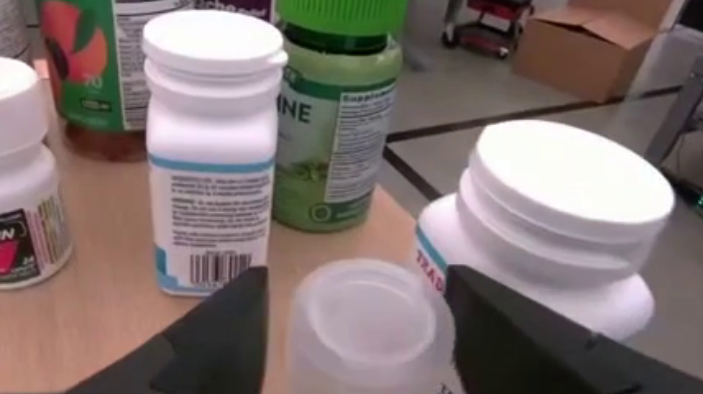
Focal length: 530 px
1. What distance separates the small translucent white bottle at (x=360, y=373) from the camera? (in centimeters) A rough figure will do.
I'd estimate 9 cm.
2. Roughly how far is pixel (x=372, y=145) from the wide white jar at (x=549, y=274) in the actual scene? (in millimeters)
Approximately 100 mm.
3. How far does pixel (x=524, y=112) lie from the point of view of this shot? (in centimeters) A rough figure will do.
I'd say 286 cm.
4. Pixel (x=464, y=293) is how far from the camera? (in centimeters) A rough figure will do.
Roughly 10 cm.
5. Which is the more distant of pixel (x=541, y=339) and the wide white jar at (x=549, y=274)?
I'd go with the wide white jar at (x=549, y=274).
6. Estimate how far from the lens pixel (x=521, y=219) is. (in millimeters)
Around 104 mm.
